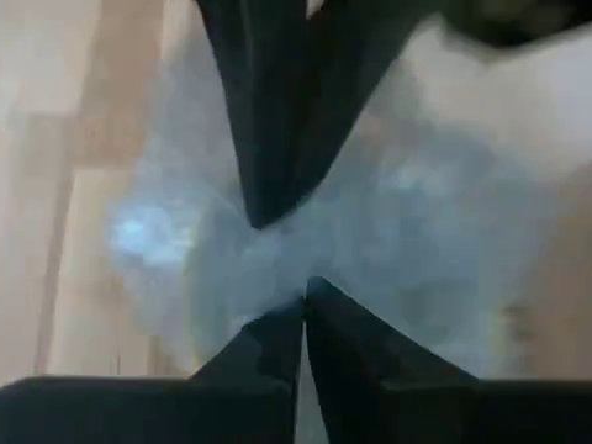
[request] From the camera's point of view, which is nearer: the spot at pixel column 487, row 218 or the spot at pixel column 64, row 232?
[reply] the spot at pixel column 64, row 232
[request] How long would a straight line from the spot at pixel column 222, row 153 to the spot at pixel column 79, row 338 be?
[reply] 12.2 centimetres
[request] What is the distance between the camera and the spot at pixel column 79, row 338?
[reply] 18.3 centimetres
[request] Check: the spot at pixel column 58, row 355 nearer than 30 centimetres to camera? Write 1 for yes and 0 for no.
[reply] 1
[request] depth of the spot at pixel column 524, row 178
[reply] 24.5 centimetres
